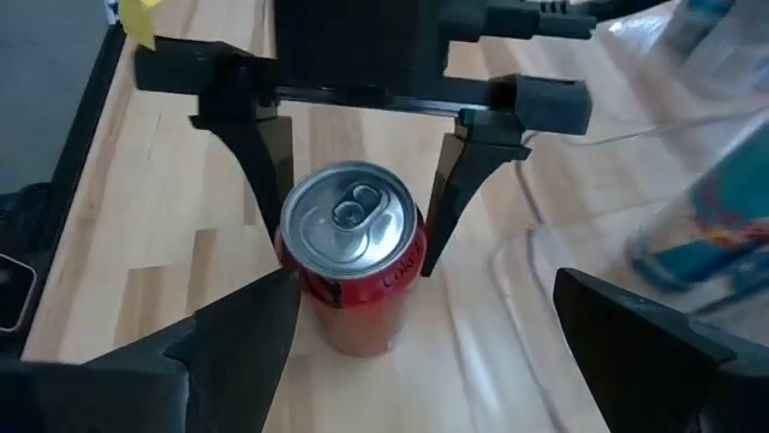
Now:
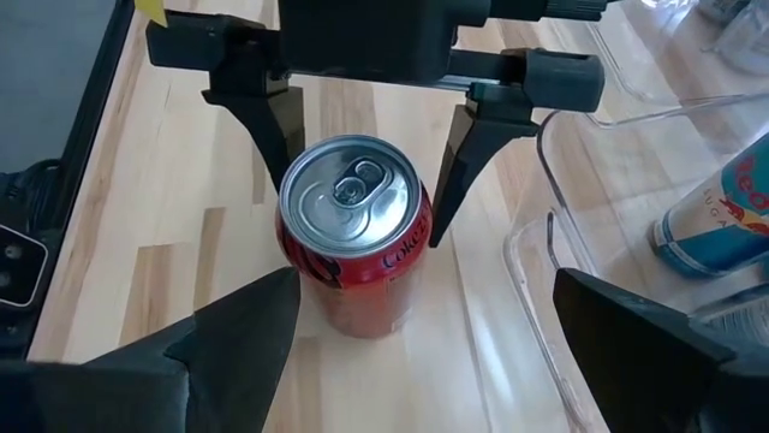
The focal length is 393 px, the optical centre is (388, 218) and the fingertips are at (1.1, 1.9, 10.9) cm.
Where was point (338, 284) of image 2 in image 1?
[338, 304]
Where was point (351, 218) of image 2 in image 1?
[351, 240]
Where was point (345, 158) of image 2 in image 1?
[343, 182]
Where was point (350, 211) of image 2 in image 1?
[349, 233]
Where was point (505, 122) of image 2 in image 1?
[496, 145]
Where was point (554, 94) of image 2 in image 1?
[544, 117]
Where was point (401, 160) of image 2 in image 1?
[397, 184]
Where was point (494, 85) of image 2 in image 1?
[484, 111]
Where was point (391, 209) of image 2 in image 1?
[388, 231]
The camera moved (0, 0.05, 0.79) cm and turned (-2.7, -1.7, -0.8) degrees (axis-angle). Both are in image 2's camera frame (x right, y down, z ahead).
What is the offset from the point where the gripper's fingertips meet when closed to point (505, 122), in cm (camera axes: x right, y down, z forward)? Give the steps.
Same point in image 1: (496, 145)
Lens distortion: small
Without the rotation = (496, 145) rotated by (2.7, 1.7, 0.8) degrees = (511, 127)
Parallax in x = 511 − 505 = 6 px, too small to triangulate
Depth ≈ 16.3 cm
Right of the camera = (x − centre x) × depth ÷ focal length = (505 − 388) × 16.3 ÷ 393 = 4.9 cm
Down from the camera = (y − centre y) × depth ÷ focal length = (122 − 218) × 16.3 ÷ 393 = -4.0 cm
From the fingertips = (right, down, depth) − fingertips = (4.9, -4.0, 16.3) − (1.1, 1.9, 10.9) = (3.8, -5.9, 5.4) cm
Between the fingers? no
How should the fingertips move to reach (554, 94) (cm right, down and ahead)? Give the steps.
Same point in image 1: (544, 117)
Lens distortion: small
Without the rotation = (544, 117) rotated by (2.7, 1.7, 0.8) degrees = (561, 98)
Parallax in x = 561 − 554 = 7 px, too small to triangulate
Depth ≈ 15.3 cm
Right of the camera = (x − centre x) × depth ÷ focal length = (554 − 388) × 15.3 ÷ 393 = 6.5 cm
Down from the camera = (y − centre y) × depth ÷ focal length = (94 − 218) × 15.3 ÷ 393 = -4.8 cm
From the fingertips = (right, down, depth) − fingertips = (6.5, -4.8, 15.3) − (1.1, 1.9, 10.9) = (5.4, -6.7, 4.4) cm
Between the fingers? no
